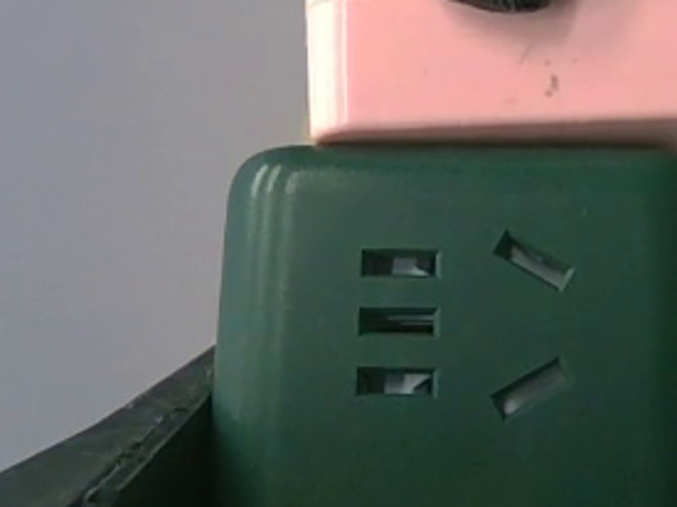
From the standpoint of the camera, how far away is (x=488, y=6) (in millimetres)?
115

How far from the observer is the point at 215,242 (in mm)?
825

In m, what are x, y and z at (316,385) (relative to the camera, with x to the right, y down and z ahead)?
(-0.002, 0.013, 0.112)

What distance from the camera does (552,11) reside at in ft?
0.381

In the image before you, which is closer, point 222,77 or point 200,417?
point 200,417

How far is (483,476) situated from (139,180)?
703 mm

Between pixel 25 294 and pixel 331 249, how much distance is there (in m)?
0.665

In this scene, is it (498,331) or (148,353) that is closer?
(498,331)

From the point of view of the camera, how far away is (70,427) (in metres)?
0.767

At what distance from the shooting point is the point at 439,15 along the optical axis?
118mm

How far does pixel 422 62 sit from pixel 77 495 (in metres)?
0.056

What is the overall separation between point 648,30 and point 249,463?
6.3 cm

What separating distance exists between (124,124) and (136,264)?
10.0cm

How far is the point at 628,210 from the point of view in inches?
4.37

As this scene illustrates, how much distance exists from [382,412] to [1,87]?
0.676 meters

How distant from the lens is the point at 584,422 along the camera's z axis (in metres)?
0.107

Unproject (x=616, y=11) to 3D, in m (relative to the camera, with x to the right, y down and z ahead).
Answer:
(0.031, -0.027, 0.115)

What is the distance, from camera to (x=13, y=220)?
2.438ft

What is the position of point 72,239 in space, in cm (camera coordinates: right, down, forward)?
(-17.6, -1.0, 76.6)

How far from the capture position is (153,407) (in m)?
0.123
